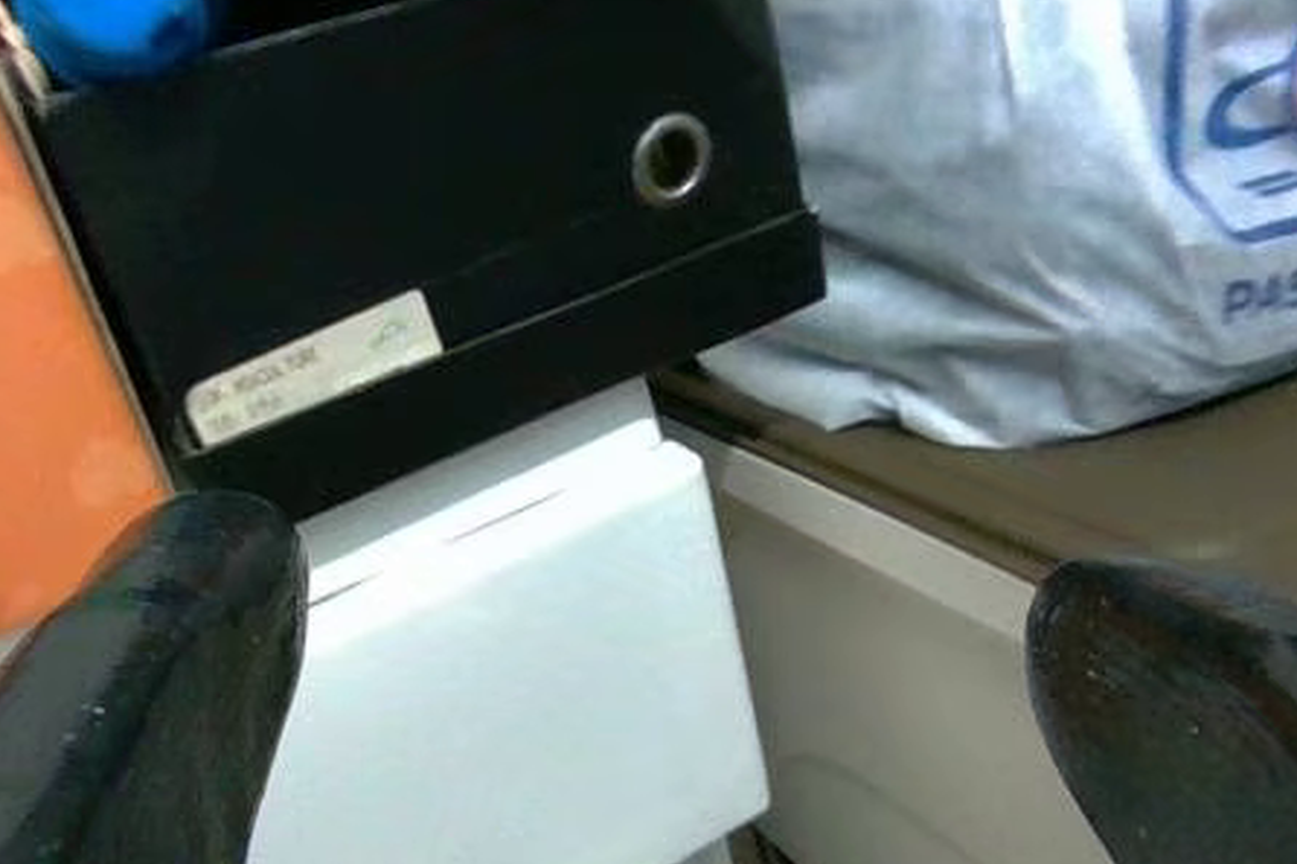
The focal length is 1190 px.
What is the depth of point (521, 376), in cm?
34.4
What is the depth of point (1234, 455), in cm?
37.6
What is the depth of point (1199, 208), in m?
0.376
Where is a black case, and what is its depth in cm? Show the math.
Position in the image: (434, 146)
Edges: (111, 325), (789, 135)
Size in pixels = sqrt((789 - 111)**2 + (325 - 135)**2) = 704 px
Actual size ~ 19.7 cm
Distance = focal length * actual size / size in pixels = 1190 * 19.7 / 704 = 33.3 cm
